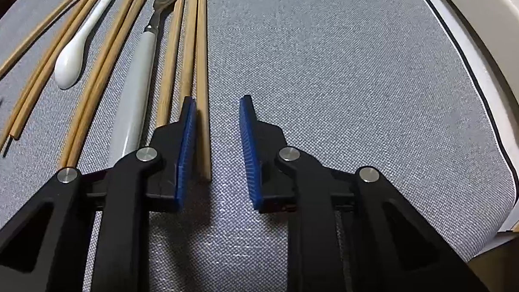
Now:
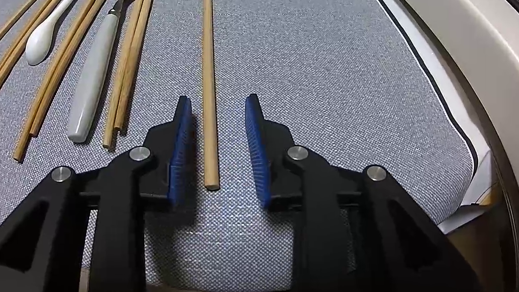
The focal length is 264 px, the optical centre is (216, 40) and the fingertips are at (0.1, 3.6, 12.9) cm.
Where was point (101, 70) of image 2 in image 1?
[142, 101]
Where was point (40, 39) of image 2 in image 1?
[70, 60]
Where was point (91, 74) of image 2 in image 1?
[130, 103]
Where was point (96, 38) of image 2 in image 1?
[133, 58]
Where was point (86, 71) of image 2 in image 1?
[124, 99]
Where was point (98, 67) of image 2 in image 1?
[137, 98]
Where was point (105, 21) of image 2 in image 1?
[141, 38]
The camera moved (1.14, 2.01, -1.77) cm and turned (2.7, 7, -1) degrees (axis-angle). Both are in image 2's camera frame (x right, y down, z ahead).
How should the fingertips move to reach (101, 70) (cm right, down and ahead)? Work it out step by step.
Same point in image 1: (142, 101)
Lens distortion: small
With the camera's turn undone = (142, 101) rotated by (-2.7, -7, 1) degrees = (103, 116)
Shift in y = 116 - 70 = 46 px
Pixels from centre = 116 - 40 = 76 px
Depth = (focal length * move down - pixels from centre * move ahead) / shift = (264 * 2.01 - 76 * (-1.77)) / 46 = (530.64 - (-134.52)) / 46 = 665.16 / 46 = 14.5 cm
Right of the camera: about -6.8 cm
Down from the camera: about 1.7 cm
From the fingertips = (right, down, depth) - fingertips = (-6.8, 1.7, 14.5) - (0.1, 3.6, 12.9) = (-6.9, -1.9, 1.6) cm
If I closed now, would that point be between the fingertips? no
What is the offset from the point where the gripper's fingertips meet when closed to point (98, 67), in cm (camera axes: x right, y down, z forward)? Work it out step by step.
Same point in image 1: (137, 98)
Lens distortion: small
With the camera's turn undone = (137, 98) rotated by (-2.7, -7, 1) degrees = (98, 112)
Shift in y = 112 - 67 = 45 px
Pixels from centre = 112 - 40 = 72 px
Depth = (focal length * move down - pixels from centre * move ahead) / shift = (264 * 2.01 - 72 * (-1.77)) / 45 = (530.64 - (-127.44)) / 45 = 658.08 / 45 = 14.6 cm
Right of the camera: about -7.1 cm
Down from the camera: about 1.6 cm
From the fingertips = (right, down, depth) - fingertips = (-7.1, 1.6, 14.6) - (0.1, 3.6, 12.9) = (-7.2, -2.0, 1.7) cm
If I closed now, would that point be between the fingertips? no
